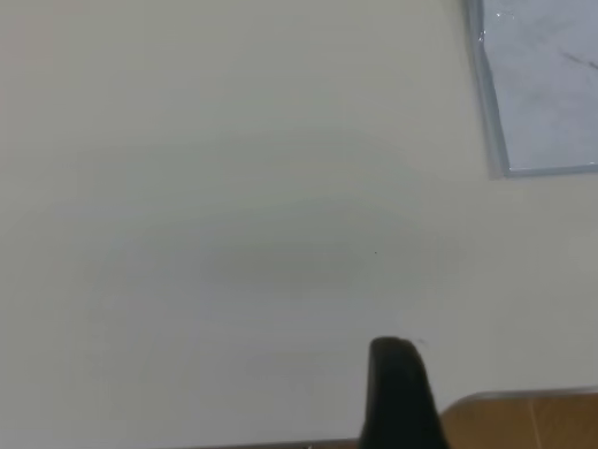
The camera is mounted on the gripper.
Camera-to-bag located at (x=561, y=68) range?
About 56.6 cm
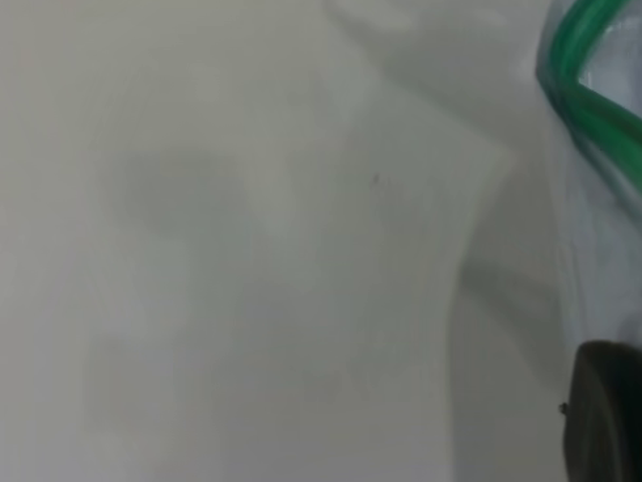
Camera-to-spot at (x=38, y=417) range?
About 28.3 cm
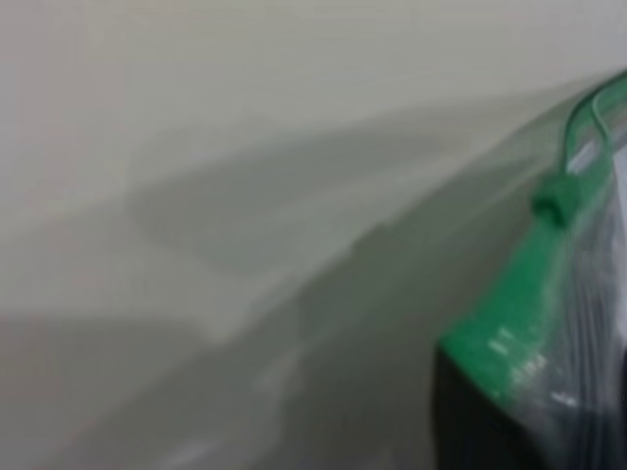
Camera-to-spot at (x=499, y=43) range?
About 20.9 cm
